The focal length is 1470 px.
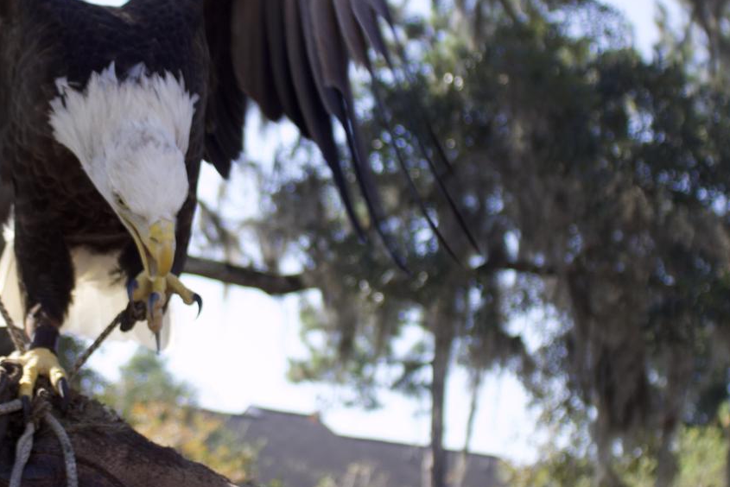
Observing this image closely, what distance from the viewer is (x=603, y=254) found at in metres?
8.34

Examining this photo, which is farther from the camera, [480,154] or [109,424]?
[480,154]

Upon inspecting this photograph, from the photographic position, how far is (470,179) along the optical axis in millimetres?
8220

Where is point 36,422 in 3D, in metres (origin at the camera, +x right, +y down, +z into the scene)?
(-0.41, 0.23, 1.83)

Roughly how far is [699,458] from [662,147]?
307 inches

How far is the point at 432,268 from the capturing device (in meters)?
8.08

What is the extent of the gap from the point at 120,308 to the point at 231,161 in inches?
18.1

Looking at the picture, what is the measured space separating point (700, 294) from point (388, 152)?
1899mm

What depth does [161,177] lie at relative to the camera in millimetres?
2465

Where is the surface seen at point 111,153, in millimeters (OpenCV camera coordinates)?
(-438, -157, 2521)

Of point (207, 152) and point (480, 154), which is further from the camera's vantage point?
point (480, 154)

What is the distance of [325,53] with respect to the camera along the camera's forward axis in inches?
132

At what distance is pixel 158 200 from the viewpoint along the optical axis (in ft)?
8.00

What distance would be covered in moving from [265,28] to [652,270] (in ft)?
17.3

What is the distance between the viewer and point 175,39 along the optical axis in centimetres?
284

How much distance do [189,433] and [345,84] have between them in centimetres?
1098

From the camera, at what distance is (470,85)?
836 centimetres

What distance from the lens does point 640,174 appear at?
328 inches

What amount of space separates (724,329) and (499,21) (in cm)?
260

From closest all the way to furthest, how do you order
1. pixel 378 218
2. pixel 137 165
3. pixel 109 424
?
pixel 109 424 < pixel 137 165 < pixel 378 218

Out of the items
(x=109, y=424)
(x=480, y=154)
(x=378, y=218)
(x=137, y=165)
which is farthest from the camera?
(x=480, y=154)

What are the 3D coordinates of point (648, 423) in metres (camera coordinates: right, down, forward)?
(1.62, 1.04, 8.73)

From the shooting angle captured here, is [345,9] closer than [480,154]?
Yes
